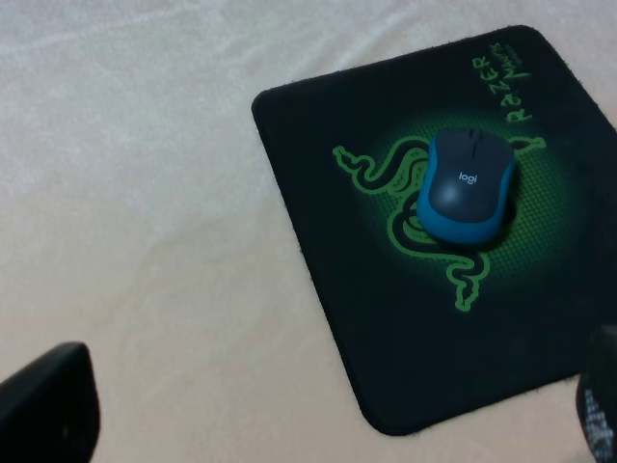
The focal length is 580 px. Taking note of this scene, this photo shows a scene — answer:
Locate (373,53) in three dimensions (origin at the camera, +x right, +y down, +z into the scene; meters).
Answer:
(0.049, -0.149, 0.482)

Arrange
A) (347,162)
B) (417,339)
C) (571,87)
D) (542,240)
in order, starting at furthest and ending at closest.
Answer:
(571,87)
(347,162)
(542,240)
(417,339)

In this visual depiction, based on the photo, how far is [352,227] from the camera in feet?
1.299

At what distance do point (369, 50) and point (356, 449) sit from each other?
314 mm

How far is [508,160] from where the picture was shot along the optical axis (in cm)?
38.5

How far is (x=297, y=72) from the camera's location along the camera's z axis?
18.64 inches

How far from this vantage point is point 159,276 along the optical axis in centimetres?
38.4

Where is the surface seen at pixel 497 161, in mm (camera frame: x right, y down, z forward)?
(120, -48, 382)

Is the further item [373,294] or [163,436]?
[373,294]

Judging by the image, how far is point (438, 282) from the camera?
0.373 metres

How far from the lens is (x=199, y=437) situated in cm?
33.2

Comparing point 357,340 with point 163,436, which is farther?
point 357,340

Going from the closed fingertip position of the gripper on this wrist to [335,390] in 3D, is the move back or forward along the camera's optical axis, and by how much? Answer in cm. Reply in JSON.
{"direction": "forward", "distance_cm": 22.0}

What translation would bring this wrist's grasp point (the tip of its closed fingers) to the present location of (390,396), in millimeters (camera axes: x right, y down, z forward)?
(41, 63, 215)

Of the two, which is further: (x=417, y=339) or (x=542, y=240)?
(x=542, y=240)

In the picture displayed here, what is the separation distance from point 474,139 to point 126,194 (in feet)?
0.802

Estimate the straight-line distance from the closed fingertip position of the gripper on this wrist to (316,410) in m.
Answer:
0.226

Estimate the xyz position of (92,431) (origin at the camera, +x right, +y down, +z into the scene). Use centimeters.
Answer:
(-3.6, 3.2, 9.5)

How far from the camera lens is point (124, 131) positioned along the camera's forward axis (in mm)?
447

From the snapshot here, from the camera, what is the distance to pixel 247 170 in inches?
16.77

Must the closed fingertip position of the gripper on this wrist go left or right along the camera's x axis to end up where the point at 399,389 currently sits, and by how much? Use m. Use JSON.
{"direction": "right", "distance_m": 0.046}

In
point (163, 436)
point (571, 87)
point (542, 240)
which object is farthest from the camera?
point (571, 87)

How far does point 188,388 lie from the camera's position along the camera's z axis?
346 mm

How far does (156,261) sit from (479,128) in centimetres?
25.2

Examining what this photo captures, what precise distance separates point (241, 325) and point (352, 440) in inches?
3.77

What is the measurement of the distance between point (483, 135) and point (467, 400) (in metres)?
0.176

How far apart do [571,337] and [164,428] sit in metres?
0.244
